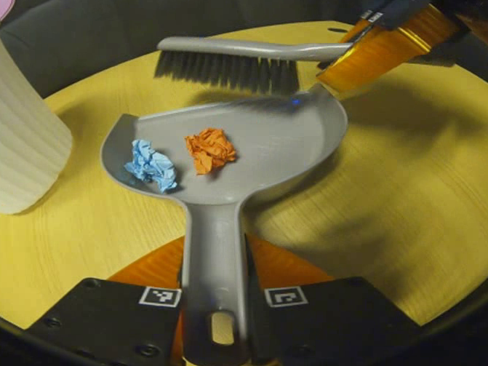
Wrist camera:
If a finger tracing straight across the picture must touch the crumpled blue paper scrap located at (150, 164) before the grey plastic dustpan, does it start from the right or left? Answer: left
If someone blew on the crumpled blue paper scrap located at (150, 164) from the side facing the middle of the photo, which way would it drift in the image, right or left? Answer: left
